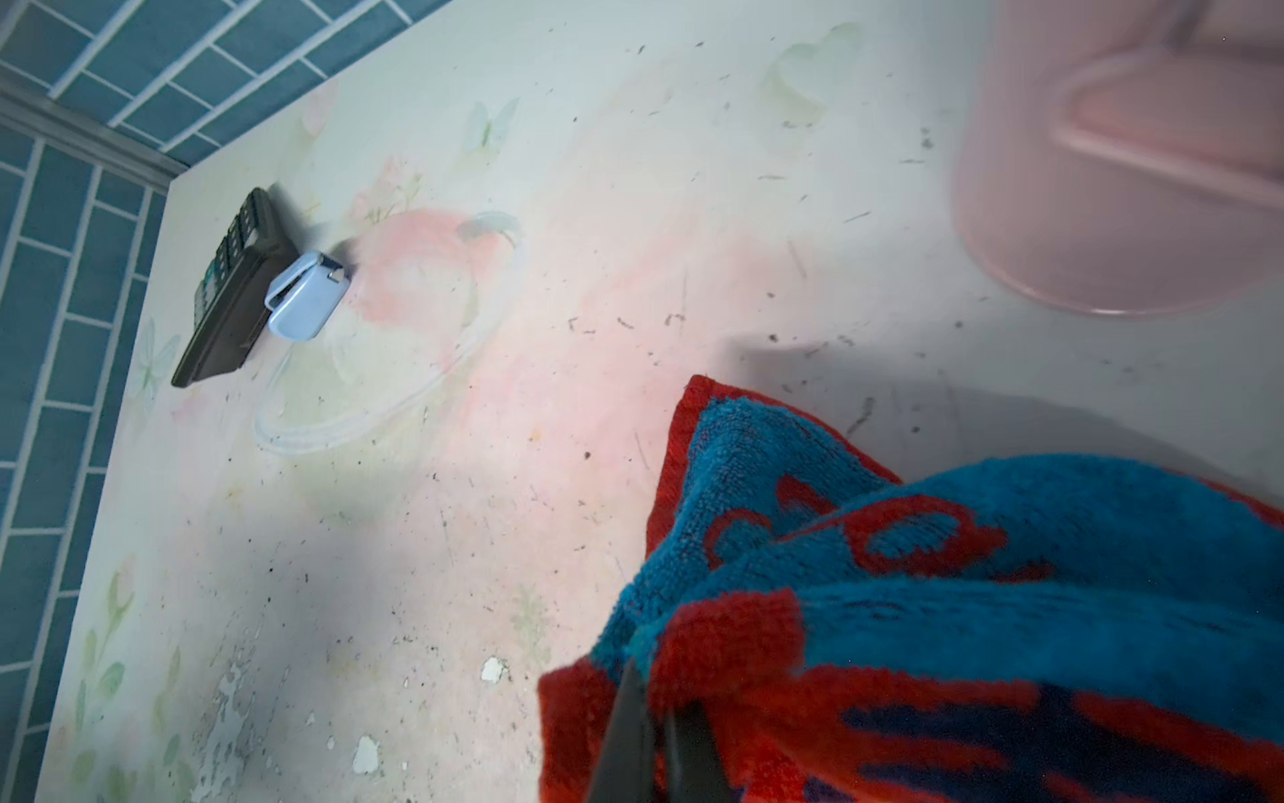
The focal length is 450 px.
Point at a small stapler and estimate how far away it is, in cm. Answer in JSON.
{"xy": [305, 294], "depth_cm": 31.1}
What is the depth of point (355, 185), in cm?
34.8
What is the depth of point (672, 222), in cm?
21.4
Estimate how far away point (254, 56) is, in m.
0.41
